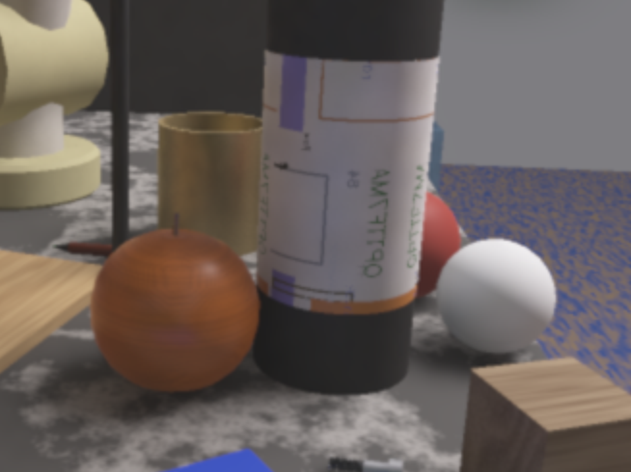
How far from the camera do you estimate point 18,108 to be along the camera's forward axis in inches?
24.34

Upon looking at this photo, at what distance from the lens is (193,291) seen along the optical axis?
35.2 cm

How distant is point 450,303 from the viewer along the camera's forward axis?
0.433m

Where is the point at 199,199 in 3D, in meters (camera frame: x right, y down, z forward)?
(-0.074, -0.023, 0.544)

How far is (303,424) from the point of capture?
14.47 inches

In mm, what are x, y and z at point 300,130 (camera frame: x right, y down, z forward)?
(-7, -45, 362)

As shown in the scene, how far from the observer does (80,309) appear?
461 mm

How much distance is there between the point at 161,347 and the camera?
0.350 m

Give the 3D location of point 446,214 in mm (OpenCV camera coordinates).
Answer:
(72, -12, 491)

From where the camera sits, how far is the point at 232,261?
14.68 inches

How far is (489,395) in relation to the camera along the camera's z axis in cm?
32.0

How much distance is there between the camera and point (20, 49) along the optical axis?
0.596 meters
